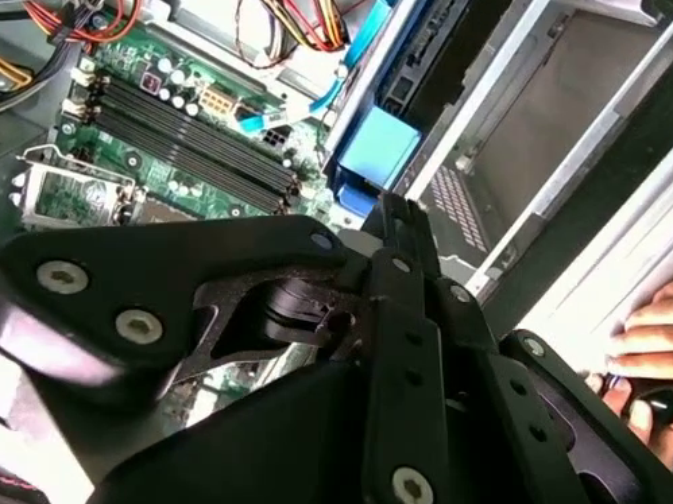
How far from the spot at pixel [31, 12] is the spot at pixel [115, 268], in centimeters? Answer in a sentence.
A string stretched from the spot at pixel [115, 268] to the spot at pixel [31, 12] would measure 27.3 centimeters.

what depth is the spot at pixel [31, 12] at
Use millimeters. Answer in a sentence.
The spot at pixel [31, 12] has a depth from the camera of 287 millimeters.

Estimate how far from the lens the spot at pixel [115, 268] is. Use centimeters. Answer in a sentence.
The z-distance from the camera to the spot at pixel [115, 268] is 8.0 centimeters.

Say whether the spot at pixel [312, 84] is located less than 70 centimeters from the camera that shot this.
yes

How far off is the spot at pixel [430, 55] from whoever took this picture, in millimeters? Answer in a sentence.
The distance from the camera to the spot at pixel [430, 55] is 191 millimeters.

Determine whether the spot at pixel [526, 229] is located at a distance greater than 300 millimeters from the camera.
no

